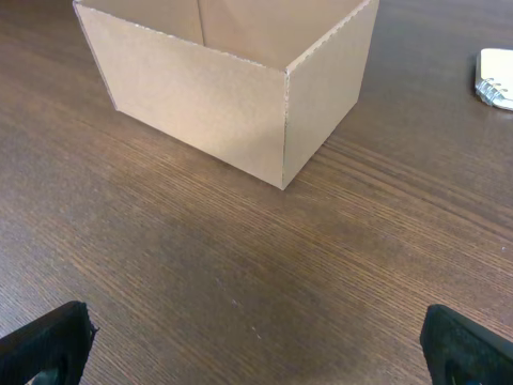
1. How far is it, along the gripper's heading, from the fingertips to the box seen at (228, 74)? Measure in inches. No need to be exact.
6 inches
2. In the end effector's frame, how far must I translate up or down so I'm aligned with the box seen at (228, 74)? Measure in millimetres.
48 millimetres up
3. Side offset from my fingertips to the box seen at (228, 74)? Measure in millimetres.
19 millimetres to the left
